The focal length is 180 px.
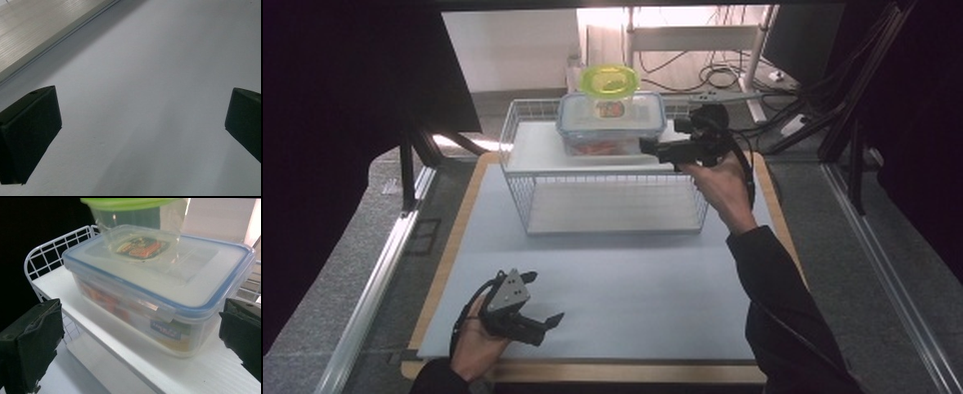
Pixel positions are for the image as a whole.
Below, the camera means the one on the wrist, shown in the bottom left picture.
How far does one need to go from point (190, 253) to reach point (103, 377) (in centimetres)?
29.3

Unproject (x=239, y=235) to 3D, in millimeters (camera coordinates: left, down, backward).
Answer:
(-882, -493, -1448)

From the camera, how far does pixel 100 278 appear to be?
17.7 centimetres

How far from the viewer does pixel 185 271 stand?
0.160 metres

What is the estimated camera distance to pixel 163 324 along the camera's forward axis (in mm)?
155

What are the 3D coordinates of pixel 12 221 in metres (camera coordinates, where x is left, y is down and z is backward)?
(0.653, -0.414, -0.958)

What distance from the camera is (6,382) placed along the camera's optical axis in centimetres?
6.1

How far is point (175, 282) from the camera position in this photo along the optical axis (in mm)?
149

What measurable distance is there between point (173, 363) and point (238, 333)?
9.6 centimetres

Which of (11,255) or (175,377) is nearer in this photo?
(175,377)

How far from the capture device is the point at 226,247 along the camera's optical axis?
0.189 meters

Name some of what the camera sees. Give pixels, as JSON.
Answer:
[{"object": "clear lidded box", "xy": [157, 285]}]

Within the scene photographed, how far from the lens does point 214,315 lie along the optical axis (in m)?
0.138

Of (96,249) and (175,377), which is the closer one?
(175,377)

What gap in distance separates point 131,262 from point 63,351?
346 mm

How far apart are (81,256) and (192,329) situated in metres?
0.146

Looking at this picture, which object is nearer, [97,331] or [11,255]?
[97,331]

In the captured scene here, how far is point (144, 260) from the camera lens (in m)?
0.180
